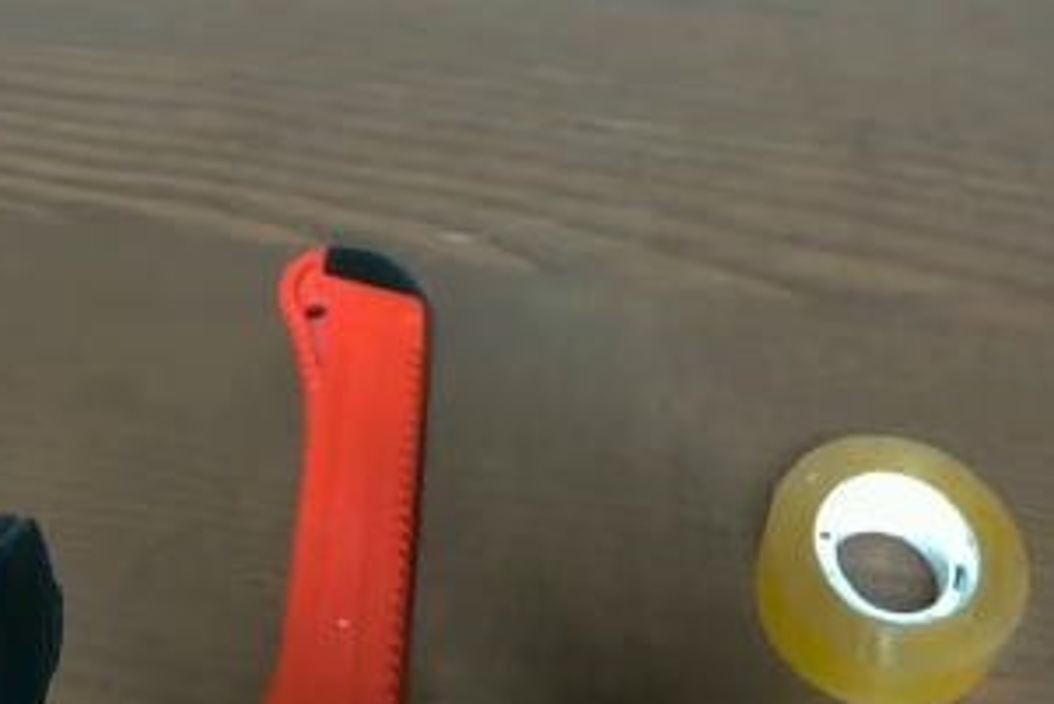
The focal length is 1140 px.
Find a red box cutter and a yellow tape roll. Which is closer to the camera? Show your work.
Red box cutter: at (351, 302), depth ≈ 28.3 cm
Yellow tape roll: at (898, 660), depth ≈ 22.3 cm
Depths: 22.3 < 28.3
Closer: yellow tape roll
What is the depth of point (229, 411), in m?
0.277
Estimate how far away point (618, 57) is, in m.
0.395
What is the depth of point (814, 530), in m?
0.241
